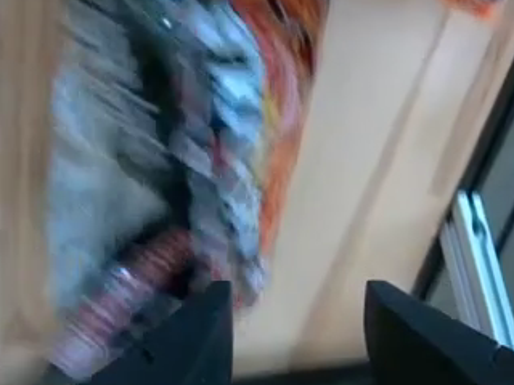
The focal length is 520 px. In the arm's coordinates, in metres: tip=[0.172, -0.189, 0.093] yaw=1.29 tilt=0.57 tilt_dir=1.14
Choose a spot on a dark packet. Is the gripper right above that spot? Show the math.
Dark packet: pixel (167, 162)
Going straight down, the gripper lands at: (140, 181)
Offset right in the image ≈ 0.008 m
Offset up in the image ≈ 0.007 m
Image right, in the arm's axes = (cos(yaw), sin(yaw)) = (cos(1.29), sin(1.29)) = (0.277, 0.961)
Image up, in the arm's axes = (-sin(yaw), cos(yaw)) = (-0.961, 0.277)
Move = offset right × image right + offset up × image up = 0.008 × (0.277, 0.961) + 0.007 × (-0.961, 0.277) = (-0.005, 0.010) m
New position = tip + move = (0.172, -0.189) + (-0.005, 0.010) = (0.167, -0.179) m
Distance to move = √((-0.005)² + 0.010²) = 0.011 m
Lined up (within 0.02 m)? 0.011 < 0.02, so yes
